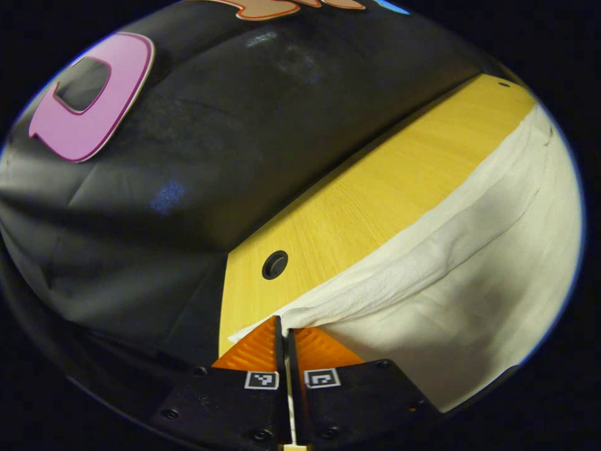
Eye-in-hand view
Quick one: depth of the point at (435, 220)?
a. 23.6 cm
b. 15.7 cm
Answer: b
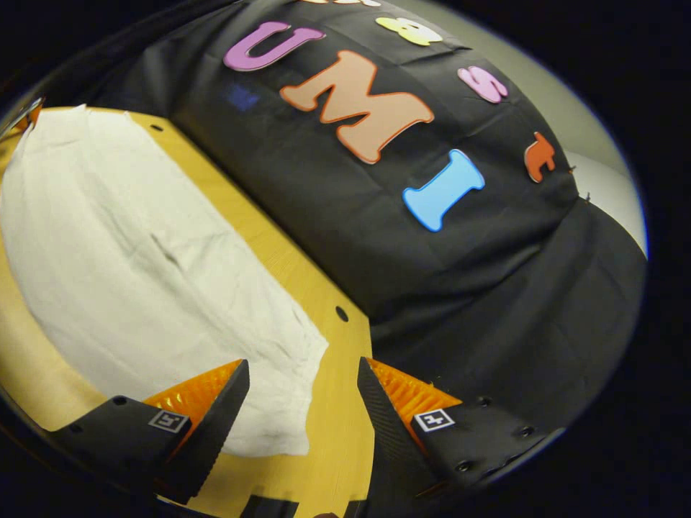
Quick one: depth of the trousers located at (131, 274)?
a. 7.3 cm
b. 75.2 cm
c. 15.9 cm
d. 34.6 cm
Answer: c
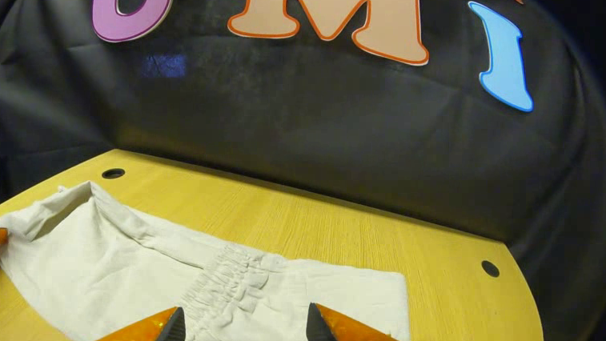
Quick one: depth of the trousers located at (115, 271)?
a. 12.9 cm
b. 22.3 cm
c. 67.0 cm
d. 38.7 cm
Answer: b
